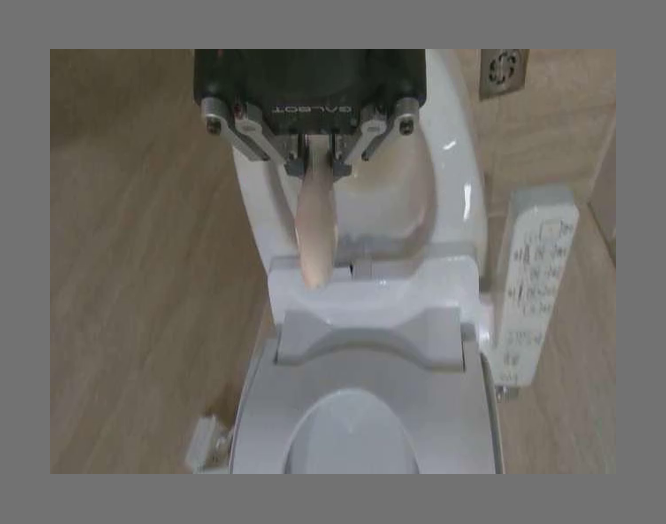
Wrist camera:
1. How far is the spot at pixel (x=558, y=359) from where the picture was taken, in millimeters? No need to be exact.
645
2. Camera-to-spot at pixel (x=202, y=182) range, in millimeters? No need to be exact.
822
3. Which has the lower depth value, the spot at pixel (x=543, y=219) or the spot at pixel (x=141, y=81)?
spot at pixel (x=543, y=219)
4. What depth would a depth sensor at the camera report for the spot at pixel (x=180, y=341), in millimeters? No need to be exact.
716
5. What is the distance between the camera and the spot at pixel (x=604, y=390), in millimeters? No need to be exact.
596
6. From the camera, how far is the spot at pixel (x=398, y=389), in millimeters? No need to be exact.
425
